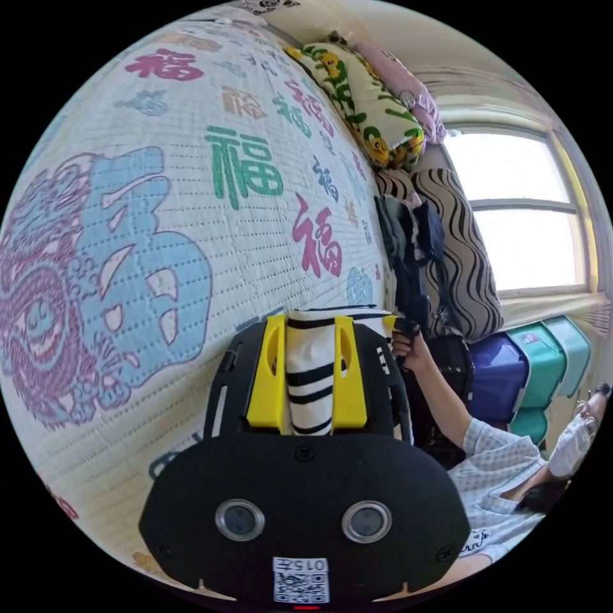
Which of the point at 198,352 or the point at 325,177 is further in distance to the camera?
the point at 325,177

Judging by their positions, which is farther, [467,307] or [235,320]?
[467,307]

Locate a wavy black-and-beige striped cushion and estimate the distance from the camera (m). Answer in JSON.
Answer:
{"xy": [463, 255], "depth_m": 0.813}

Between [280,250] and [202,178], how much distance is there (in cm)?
11.2

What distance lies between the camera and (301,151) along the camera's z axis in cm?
23.7

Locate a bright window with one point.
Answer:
[524,210]

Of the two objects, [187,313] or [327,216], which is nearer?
[187,313]

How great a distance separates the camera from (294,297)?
0.21 m

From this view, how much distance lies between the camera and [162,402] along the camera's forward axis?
89 mm

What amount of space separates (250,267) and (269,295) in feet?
0.11

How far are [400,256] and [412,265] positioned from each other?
0.14 meters

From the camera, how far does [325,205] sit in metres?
0.28

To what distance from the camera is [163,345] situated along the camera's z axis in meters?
0.10

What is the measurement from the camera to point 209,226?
0.416ft

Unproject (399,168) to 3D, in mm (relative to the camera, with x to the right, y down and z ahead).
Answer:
(592, -944, 861)

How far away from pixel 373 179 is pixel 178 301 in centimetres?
111.7

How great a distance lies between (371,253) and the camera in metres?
0.48

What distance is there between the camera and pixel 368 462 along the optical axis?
0.137 ft

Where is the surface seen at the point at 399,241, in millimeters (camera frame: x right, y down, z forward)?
(399, -316, 699)
